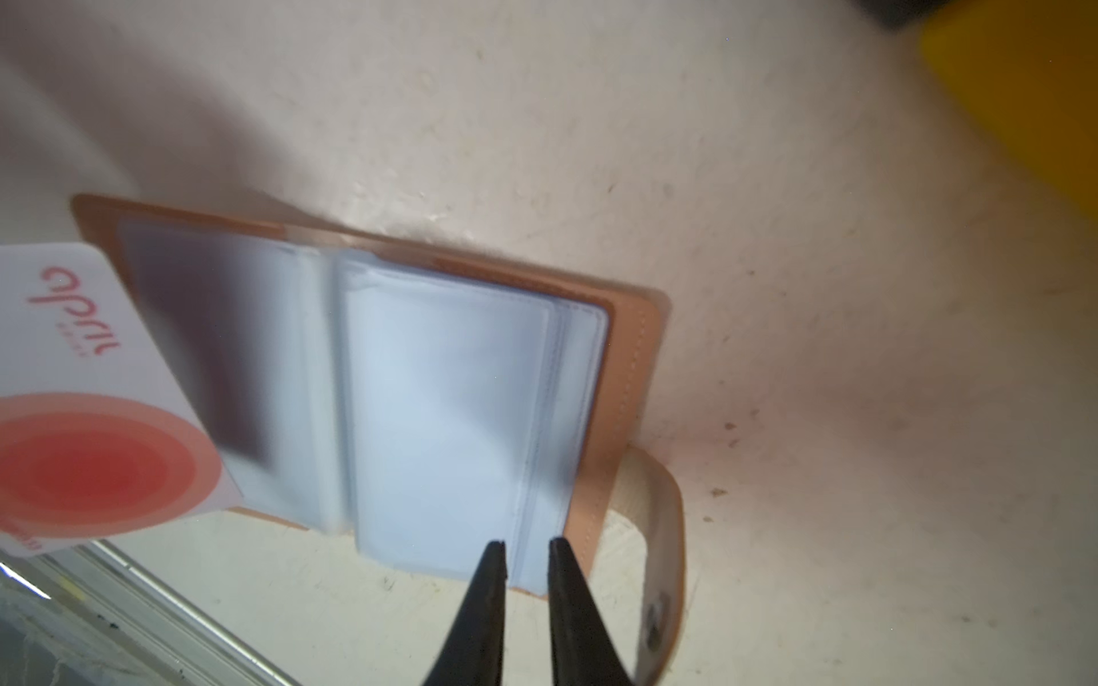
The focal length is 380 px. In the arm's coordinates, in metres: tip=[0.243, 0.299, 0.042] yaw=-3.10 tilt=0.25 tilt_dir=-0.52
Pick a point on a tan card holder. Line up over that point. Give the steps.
Tan card holder: at (629, 379)
Spot straight below the gripper: (539, 503)
Offset right in the picture ≈ 0.023 m
Offset up in the picture ≈ 0.037 m
Picture right, in the arm's axes = (cos(yaw), sin(yaw)) = (cos(-3.10), sin(-3.10)) = (-0.999, -0.042)
Picture up, in the arm's axes = (-sin(yaw), cos(yaw)) = (0.042, -0.999)
Move = offset right · picture right + offset up · picture up = 0.023 · (-0.999, -0.042) + 0.037 · (0.042, -0.999) = (-0.021, -0.038) m
New position = tip + move = (0.243, 0.299) + (-0.021, -0.038) = (0.222, 0.261) m
Distance to move = √((-0.021)² + (-0.038)²) = 0.043 m
Lined up to begin with (within 0.02 m)? 0.043 ≥ 0.02, so no
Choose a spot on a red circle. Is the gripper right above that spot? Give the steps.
Red circle: at (90, 416)
Spot straight below the gripper: (539, 503)
Offset right in the picture ≈ -0.103 m
Offset up in the picture ≈ 0.032 m
Picture right, in the arm's axes = (cos(yaw), sin(yaw)) = (cos(-3.10), sin(-3.10)) = (-0.999, -0.042)
Picture up, in the arm's axes = (-sin(yaw), cos(yaw)) = (0.042, -0.999)
Move = offset right · picture right + offset up · picture up = -0.103 · (-0.999, -0.042) + 0.032 · (0.042, -0.999) = (0.104, -0.028) m
New position = tip + move = (0.243, 0.299) + (0.104, -0.028) = (0.347, 0.271) m
Distance to move = √(0.104² + (-0.028)²) = 0.108 m
Lined up (within 0.02 m)? 0.108 ≥ 0.02, so no
